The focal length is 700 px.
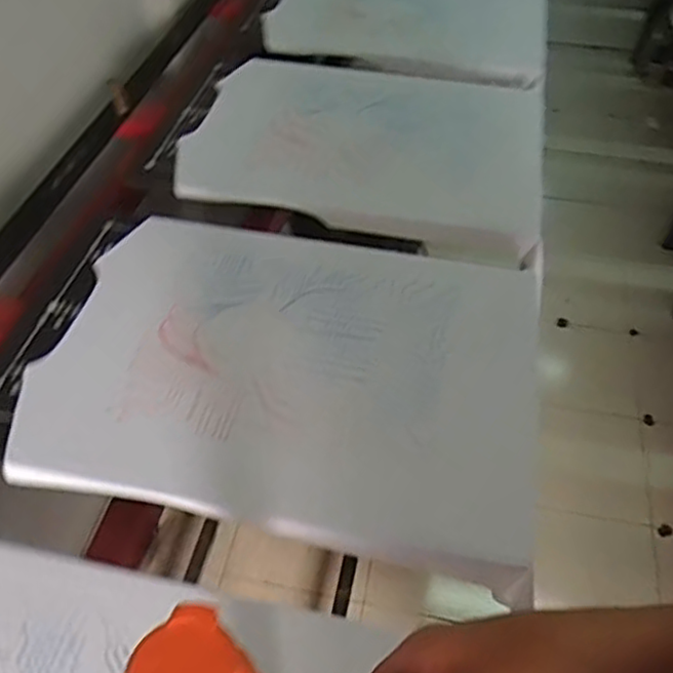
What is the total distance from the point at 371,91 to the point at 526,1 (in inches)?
17.33

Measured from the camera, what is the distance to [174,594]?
0.608 meters

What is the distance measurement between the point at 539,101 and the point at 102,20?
2.623 ft

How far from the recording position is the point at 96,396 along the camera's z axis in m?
0.768

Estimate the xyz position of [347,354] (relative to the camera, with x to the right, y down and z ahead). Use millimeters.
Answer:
(12, 20, 802)

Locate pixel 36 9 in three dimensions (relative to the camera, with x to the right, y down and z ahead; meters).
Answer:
(-0.499, -0.544, 1.170)

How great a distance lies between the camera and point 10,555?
0.629 m

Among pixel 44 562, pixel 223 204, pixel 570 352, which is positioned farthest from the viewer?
pixel 570 352

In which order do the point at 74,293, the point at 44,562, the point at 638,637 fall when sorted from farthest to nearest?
the point at 74,293, the point at 44,562, the point at 638,637

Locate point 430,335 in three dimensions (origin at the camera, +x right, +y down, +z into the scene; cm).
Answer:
(11.1, -0.1, 83.1)

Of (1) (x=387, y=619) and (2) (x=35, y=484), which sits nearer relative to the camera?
(2) (x=35, y=484)

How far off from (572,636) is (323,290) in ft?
1.936

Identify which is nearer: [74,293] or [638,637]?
[638,637]

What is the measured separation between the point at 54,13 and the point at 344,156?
1.808 feet

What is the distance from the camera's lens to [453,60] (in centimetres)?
145.1

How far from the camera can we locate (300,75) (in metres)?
1.240

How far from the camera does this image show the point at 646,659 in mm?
343

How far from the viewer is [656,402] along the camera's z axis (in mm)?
1977

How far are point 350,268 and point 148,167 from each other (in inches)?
15.24

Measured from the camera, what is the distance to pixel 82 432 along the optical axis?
736mm

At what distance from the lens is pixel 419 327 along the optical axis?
0.833 metres

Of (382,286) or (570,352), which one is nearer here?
(382,286)

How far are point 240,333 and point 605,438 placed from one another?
1278mm
